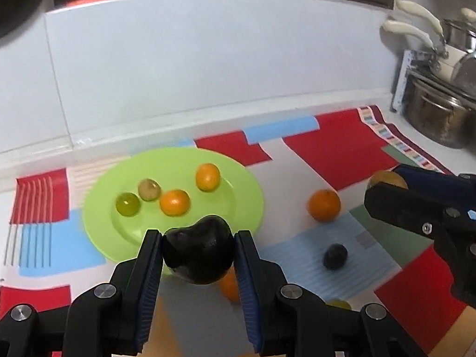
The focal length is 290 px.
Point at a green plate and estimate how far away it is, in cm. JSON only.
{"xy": [238, 218], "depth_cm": 32.1}
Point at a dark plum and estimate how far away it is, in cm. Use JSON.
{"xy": [199, 256], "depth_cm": 10.7}
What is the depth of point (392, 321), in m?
0.058
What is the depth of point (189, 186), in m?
0.379
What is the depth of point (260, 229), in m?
0.320
